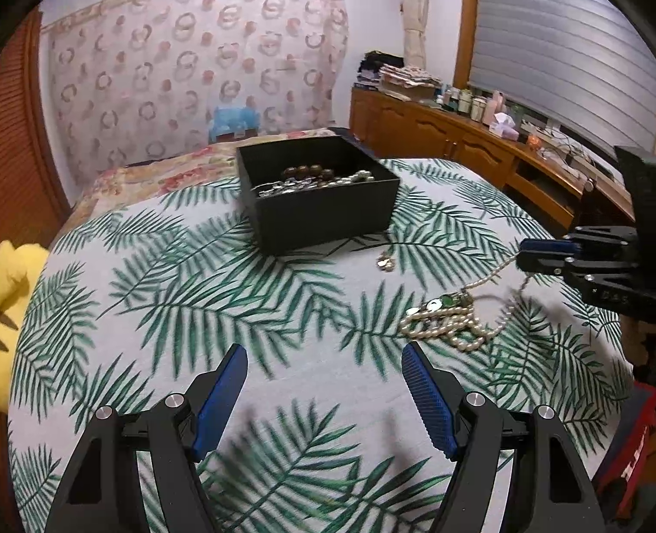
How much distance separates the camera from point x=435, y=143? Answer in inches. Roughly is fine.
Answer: 54 inches.
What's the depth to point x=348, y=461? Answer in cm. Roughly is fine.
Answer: 11 centimeters.
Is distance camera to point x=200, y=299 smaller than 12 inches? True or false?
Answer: True.
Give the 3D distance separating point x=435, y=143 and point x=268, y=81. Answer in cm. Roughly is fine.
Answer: 130 centimeters.
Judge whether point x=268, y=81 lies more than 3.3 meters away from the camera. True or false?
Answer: False.
